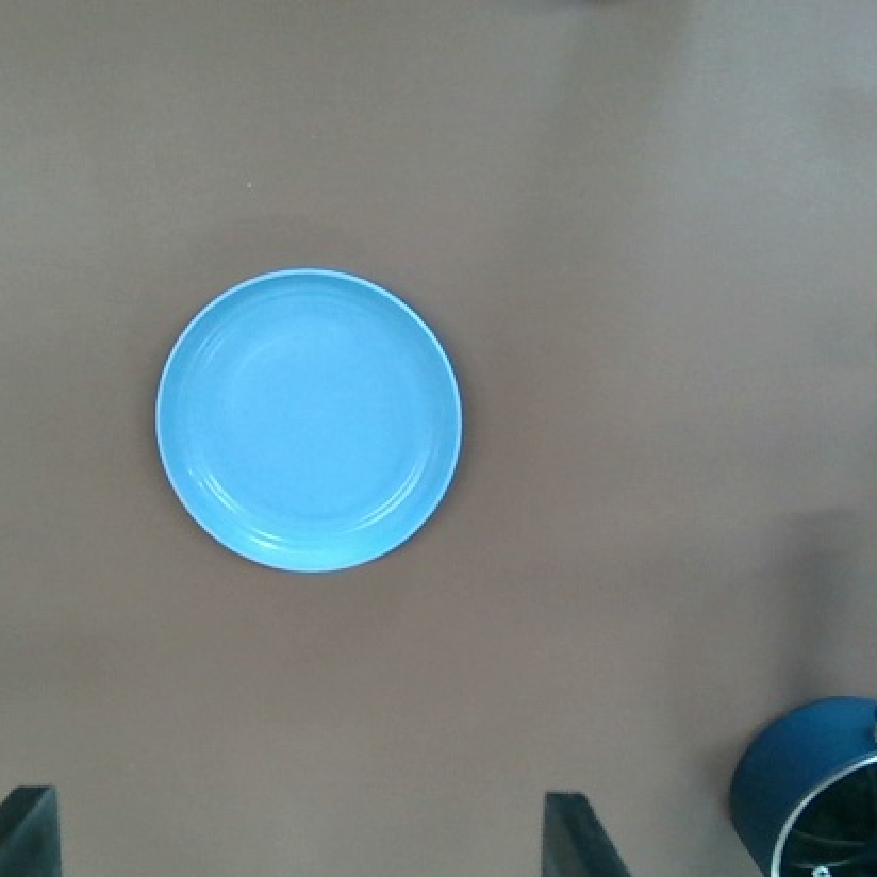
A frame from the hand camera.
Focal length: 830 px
Need depth of the blue plate at [311, 418] from the camera. 554 mm
In the end effector frame, what up/down move lines me up with the blue plate at [311, 418]? 77 mm up
